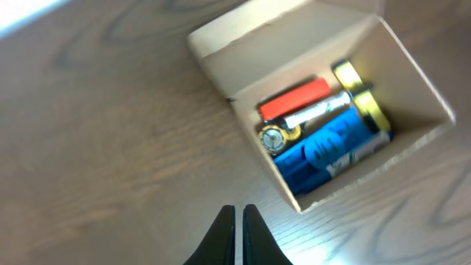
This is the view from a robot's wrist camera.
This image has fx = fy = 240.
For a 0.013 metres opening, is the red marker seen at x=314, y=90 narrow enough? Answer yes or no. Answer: no
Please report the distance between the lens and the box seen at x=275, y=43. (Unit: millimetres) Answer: It's roughly 306 millimetres from the lens.
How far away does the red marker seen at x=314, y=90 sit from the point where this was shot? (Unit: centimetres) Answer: About 32.3 centimetres from the camera.
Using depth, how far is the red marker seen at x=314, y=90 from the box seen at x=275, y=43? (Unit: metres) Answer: About 0.082 metres, straight-line.
